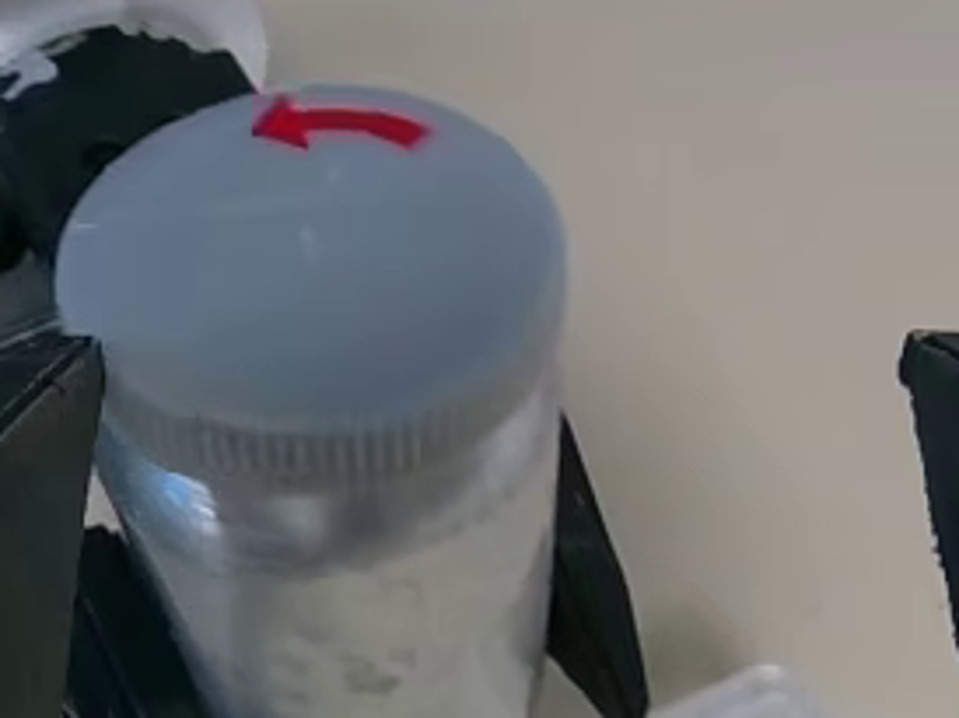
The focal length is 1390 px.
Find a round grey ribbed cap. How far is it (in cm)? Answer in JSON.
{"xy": [316, 278], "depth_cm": 12.2}
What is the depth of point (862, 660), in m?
0.29
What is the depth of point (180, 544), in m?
0.13
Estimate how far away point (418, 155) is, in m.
0.13
